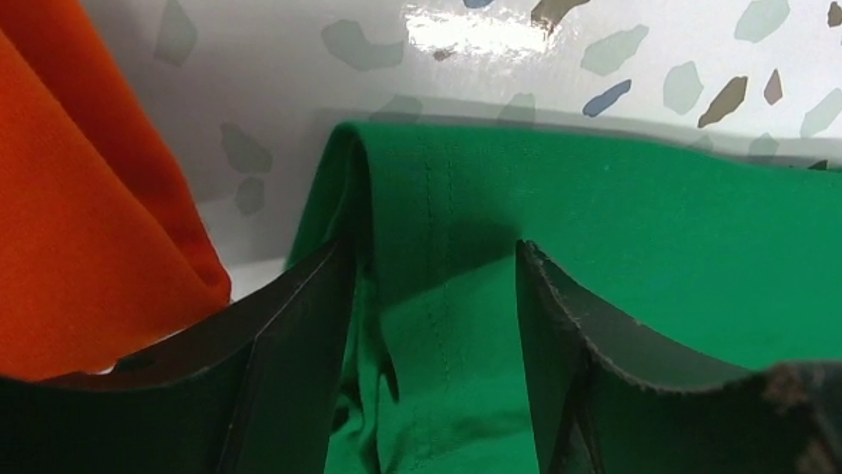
How far does the TCP still need to travel forward to reach the level of the green cloth near (758, 266)? Answer in mm. No need to be exact.
Answer: approx. 27 millimetres
Give me the side offset to the green cloth near (758, 266), measured from the fingertips. Answer in mm. No need to be exact.
Answer: 121 millimetres right
